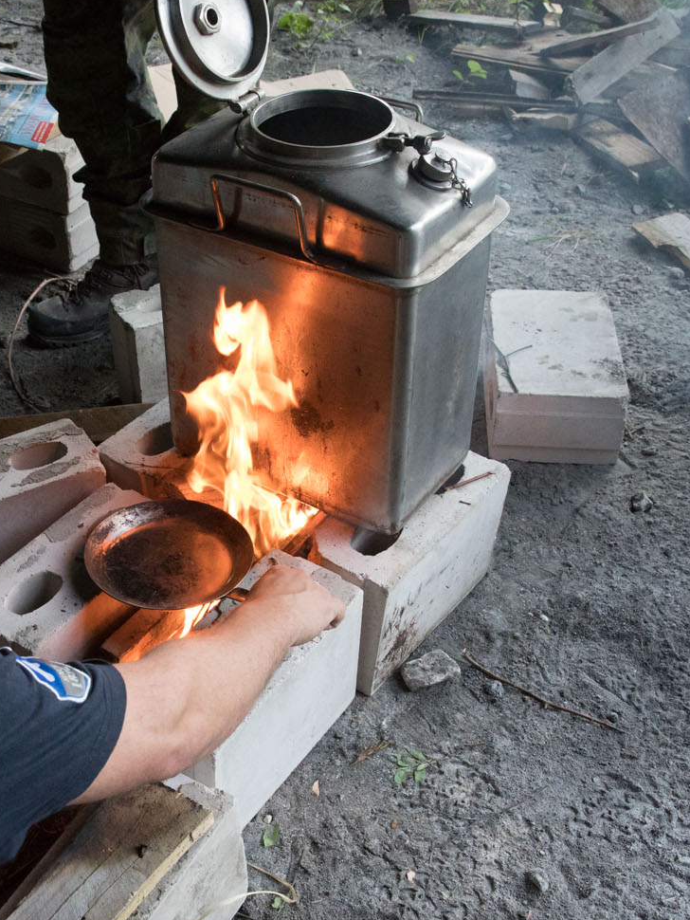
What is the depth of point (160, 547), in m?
2.44
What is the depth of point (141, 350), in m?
3.47
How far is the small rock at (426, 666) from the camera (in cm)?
272.9
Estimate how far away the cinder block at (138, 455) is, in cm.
280.7
